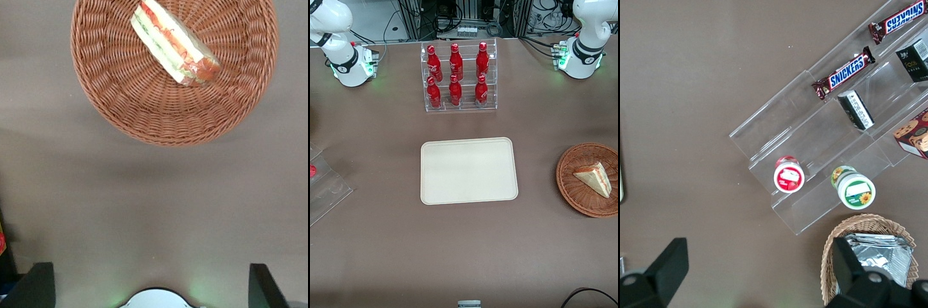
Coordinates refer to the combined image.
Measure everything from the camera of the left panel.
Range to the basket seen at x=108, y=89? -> Roughly 20.9 in
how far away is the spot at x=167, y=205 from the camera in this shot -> Roughly 24.7 in
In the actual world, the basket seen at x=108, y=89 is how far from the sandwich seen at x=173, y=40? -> Roughly 5.9 in
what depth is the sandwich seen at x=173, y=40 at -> Roughly 16.6 in
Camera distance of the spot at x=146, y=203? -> Roughly 24.8 in
